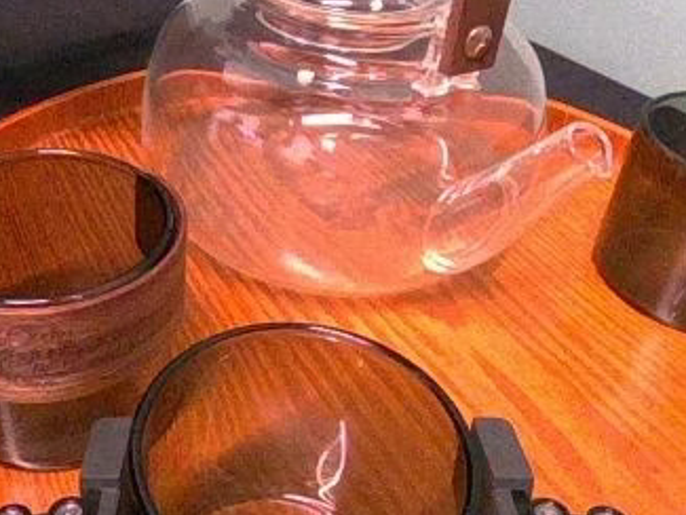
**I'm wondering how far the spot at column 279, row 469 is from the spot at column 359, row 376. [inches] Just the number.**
1.3

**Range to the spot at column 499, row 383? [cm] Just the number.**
26.3

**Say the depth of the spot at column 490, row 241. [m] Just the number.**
0.266

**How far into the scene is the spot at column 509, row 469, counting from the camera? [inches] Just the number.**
6.6

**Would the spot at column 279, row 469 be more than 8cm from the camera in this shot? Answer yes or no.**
Yes.

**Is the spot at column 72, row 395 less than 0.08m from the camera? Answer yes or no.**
No.

